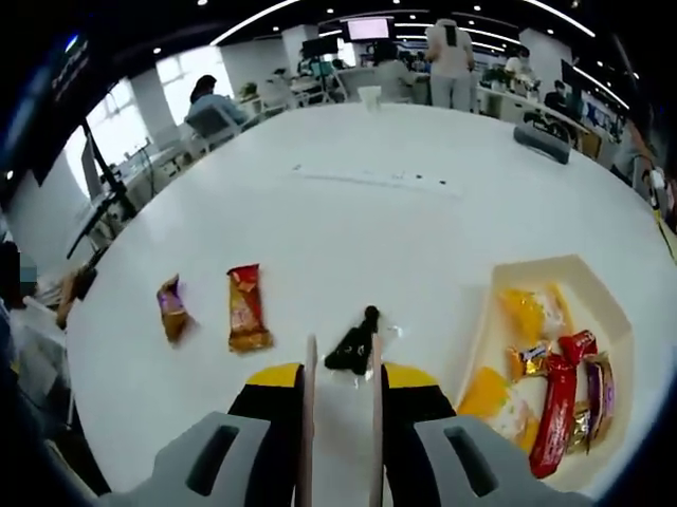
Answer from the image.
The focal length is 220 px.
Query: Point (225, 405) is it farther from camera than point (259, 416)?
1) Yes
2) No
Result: 1
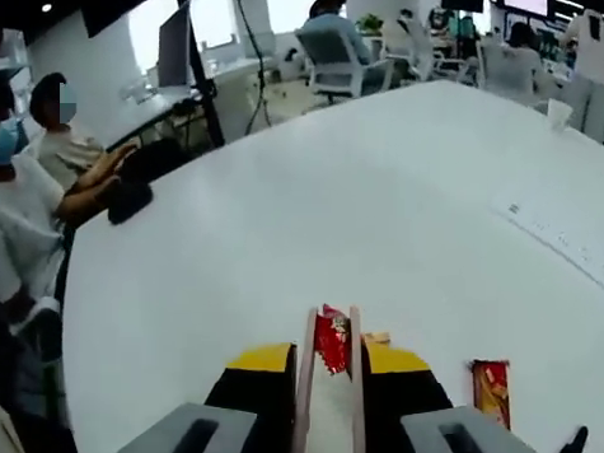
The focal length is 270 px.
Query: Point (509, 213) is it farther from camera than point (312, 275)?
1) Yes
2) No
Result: 1
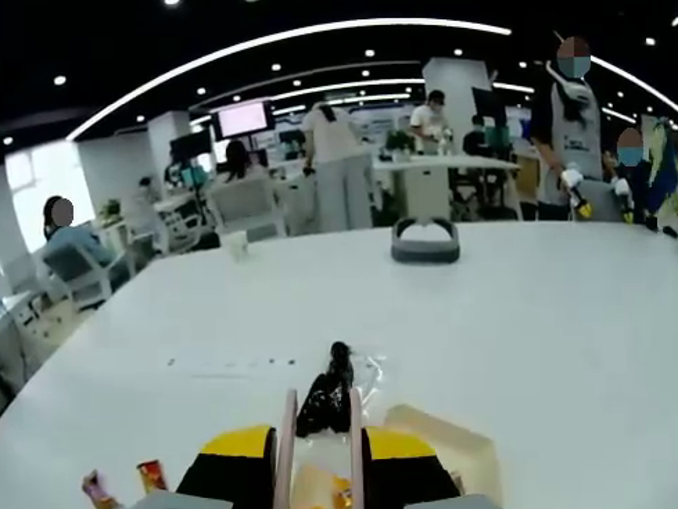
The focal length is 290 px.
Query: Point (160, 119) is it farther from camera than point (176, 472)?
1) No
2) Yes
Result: 2
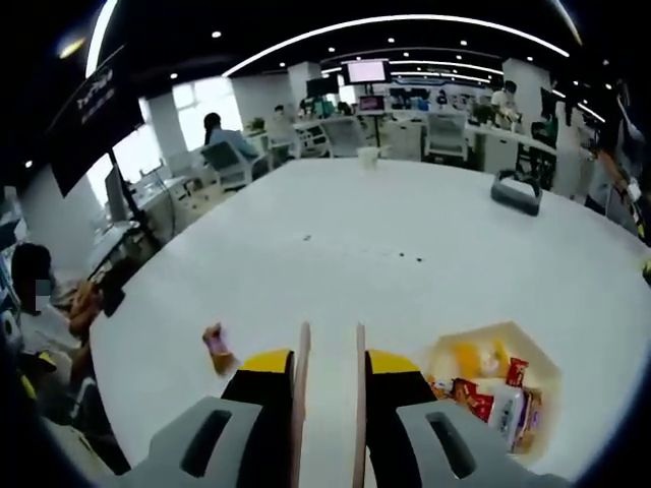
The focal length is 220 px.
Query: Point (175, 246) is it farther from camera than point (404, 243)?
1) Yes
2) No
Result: 1
